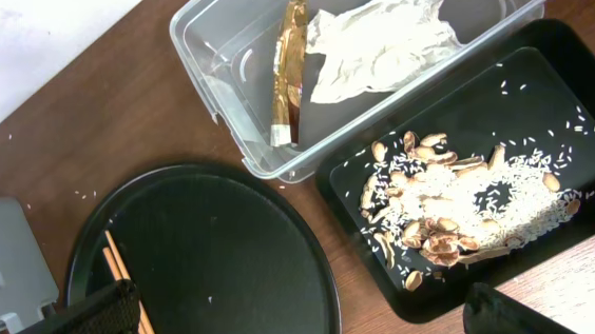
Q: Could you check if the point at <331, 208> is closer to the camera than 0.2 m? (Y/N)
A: N
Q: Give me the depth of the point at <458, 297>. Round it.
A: roughly 0.33 m
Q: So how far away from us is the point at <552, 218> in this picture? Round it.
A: roughly 0.33 m
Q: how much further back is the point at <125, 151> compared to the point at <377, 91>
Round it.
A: roughly 0.09 m
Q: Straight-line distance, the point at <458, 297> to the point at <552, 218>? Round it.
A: roughly 0.12 m
